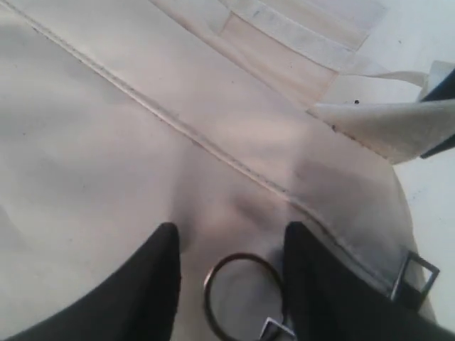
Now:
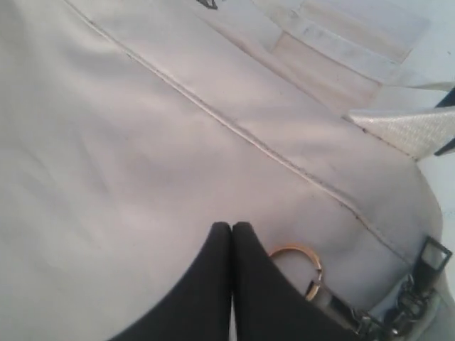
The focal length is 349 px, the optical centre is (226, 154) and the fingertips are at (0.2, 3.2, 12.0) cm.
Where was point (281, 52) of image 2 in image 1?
[229, 36]
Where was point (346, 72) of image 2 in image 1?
[300, 59]
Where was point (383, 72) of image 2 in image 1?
[338, 59]
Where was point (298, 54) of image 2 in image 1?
[248, 38]
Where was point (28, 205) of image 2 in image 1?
out of view
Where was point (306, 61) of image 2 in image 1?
[256, 46]
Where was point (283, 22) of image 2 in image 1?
[231, 2]
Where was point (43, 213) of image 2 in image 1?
out of view
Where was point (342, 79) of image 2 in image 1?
[295, 67]
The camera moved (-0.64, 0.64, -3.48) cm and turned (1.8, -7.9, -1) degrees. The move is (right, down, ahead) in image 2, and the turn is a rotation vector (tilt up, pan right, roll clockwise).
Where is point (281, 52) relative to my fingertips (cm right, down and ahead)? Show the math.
Same point in image 1: (229, 36)
Lens distortion: small
Without the rotation = (229, 36) rotated by (-1.8, 7.9, 1) degrees = (279, 47)
Shift in y = 47 - 52 = -5 px, too small to triangulate
Estimated depth: about 31.0 cm
Right of the camera = (x - centre x) * depth / focal length = (281 - 226) * 31.0 / 349 = 4.9 cm
Down from the camera = (y - centre y) * depth / focal length = (52 - 154) * 31.0 / 349 = -9.1 cm
Offset = (right, down, depth) - fingertips = (4.9, -9.1, 31.0) - (0.2, 3.2, 12.0) = (4.7, -12.3, 19.0) cm
If I closed now, would that point be between the fingertips? no
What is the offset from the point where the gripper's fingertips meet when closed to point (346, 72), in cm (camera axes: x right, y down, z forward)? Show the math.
Same point in image 1: (300, 59)
Lens distortion: small
Without the rotation = (300, 59) rotated by (-1.8, 7.9, 1) degrees = (353, 69)
Shift in x = 353 - 346 = 7 px, too small to triangulate
Estimated depth: about 30.1 cm
Right of the camera = (x - centre x) * depth / focal length = (346 - 226) * 30.1 / 349 = 10.3 cm
Down from the camera = (y - centre y) * depth / focal length = (72 - 154) * 30.1 / 349 = -7.1 cm
Offset = (right, down, depth) - fingertips = (10.3, -7.1, 30.1) - (0.2, 3.2, 12.0) = (10.1, -10.3, 18.1) cm
If I closed now, would that point be between the fingertips? no
